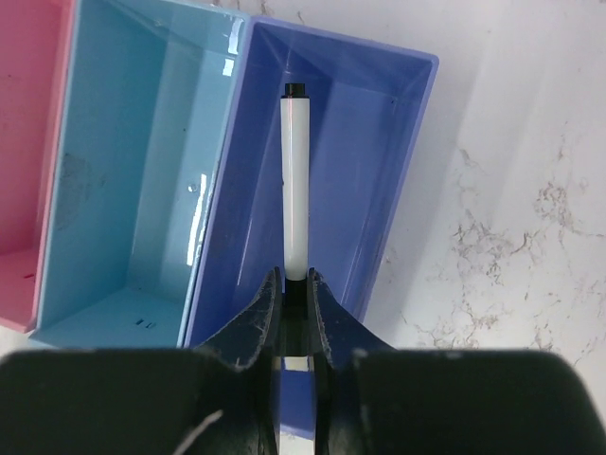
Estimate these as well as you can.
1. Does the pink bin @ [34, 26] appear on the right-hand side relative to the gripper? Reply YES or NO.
NO.
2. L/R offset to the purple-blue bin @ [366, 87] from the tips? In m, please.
Right 0.039 m.
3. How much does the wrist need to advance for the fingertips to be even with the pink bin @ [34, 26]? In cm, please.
14.9 cm.
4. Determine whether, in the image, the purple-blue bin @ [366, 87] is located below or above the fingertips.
Above.
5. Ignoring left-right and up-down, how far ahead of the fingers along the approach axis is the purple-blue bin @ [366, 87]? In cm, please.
10.9 cm.
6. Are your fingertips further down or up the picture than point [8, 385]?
Up.
